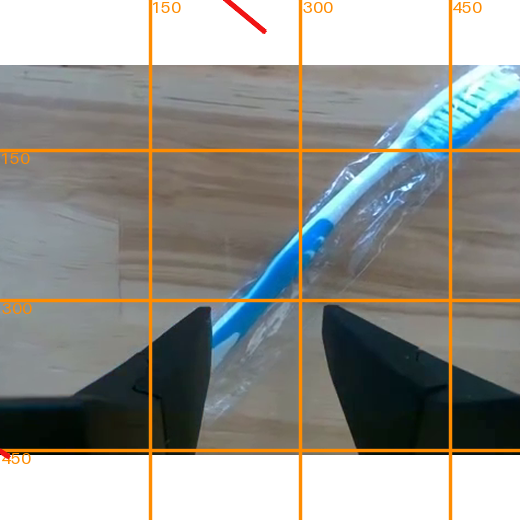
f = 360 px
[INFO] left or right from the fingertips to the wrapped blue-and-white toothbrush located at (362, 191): Right
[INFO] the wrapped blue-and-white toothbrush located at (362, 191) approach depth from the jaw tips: 1.8 centimetres
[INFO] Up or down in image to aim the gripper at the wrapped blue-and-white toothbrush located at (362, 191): Up
